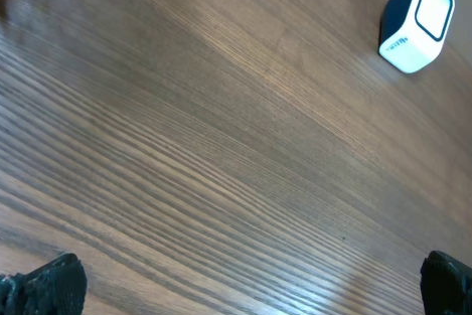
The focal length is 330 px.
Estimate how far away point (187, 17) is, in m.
0.346
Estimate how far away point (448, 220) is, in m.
0.510
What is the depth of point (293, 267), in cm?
33.7
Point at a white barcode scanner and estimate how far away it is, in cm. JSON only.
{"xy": [418, 12], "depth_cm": 48.4}
